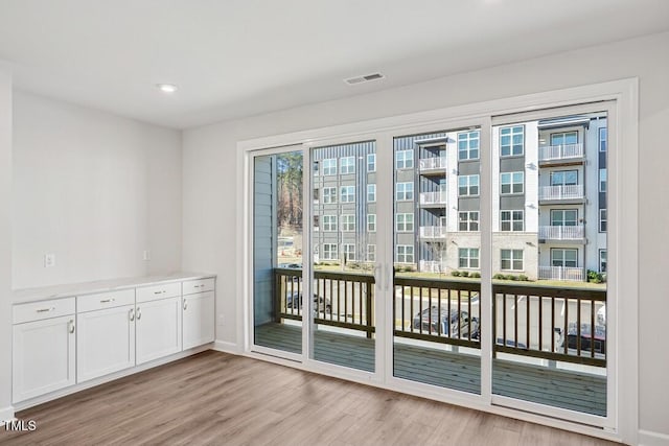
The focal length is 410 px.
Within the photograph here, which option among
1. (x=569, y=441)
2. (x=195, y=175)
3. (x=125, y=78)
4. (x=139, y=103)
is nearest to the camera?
(x=569, y=441)

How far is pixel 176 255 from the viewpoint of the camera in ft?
16.4

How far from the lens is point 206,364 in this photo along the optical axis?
4.27m

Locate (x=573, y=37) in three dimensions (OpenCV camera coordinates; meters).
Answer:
(1.54, -1.20, 2.64)

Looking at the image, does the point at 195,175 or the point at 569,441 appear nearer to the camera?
the point at 569,441

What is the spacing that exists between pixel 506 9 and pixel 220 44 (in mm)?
1791

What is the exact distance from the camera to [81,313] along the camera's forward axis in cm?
348

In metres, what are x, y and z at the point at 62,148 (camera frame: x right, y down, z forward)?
(-2.61, -0.71, 3.91)

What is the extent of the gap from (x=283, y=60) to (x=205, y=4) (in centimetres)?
82

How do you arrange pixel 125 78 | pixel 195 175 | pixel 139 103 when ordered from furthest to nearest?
pixel 195 175 → pixel 139 103 → pixel 125 78

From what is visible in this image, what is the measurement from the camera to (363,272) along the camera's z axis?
12.5 ft

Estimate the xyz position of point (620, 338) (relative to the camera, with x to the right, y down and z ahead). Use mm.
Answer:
(1889, 767, 2695)

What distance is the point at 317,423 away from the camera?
2.99 metres

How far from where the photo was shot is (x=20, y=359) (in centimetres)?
311

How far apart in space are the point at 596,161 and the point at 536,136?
1.41 ft

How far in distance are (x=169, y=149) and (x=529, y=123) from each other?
3965mm

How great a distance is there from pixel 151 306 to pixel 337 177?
2258 millimetres

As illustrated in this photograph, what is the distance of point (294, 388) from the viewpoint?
12.0 feet

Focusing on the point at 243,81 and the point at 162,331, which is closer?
the point at 243,81

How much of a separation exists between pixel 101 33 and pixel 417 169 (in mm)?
2494

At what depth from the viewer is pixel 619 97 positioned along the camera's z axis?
2.71 metres

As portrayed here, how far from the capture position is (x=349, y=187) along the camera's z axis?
388 cm

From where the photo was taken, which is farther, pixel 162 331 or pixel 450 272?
pixel 162 331
